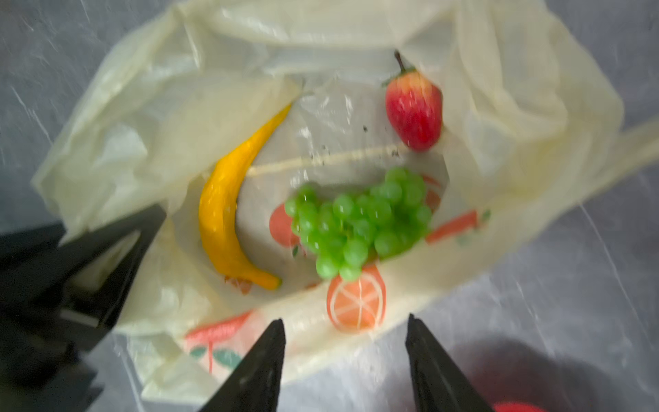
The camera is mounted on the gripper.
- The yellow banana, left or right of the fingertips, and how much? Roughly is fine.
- left by 11 centimetres
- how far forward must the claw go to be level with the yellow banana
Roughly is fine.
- 11 centimetres
